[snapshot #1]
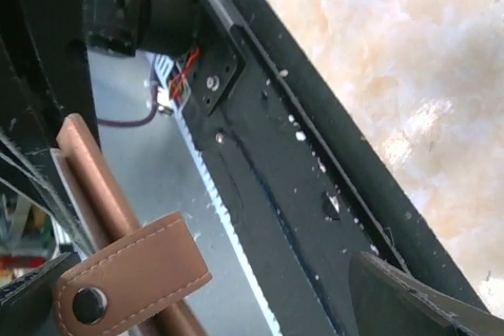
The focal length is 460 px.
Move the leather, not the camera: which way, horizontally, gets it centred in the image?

Right.

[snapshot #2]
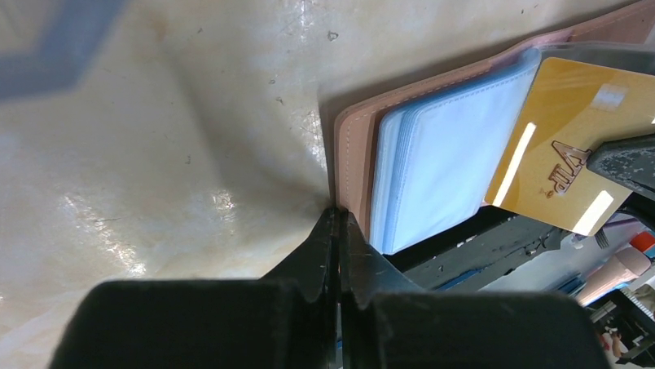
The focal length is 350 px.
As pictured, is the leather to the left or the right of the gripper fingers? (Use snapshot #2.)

Right.

